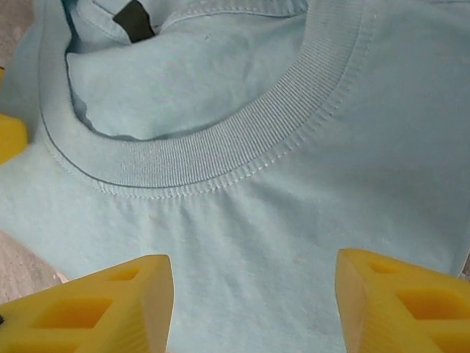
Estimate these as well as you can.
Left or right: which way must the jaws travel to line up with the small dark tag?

left

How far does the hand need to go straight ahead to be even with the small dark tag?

~95 millimeters

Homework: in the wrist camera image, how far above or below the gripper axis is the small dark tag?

40 millimeters up

